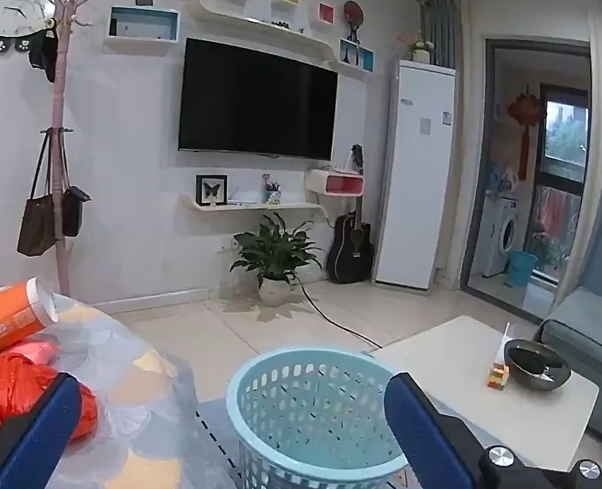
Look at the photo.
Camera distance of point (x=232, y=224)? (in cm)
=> 219.4 centimetres
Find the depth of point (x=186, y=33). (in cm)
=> 171.9 centimetres
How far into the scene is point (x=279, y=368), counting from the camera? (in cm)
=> 53.6 centimetres
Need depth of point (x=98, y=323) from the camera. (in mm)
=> 376 millimetres
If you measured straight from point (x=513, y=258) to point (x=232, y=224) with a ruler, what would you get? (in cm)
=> 306.0 centimetres
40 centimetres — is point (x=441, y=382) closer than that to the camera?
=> no
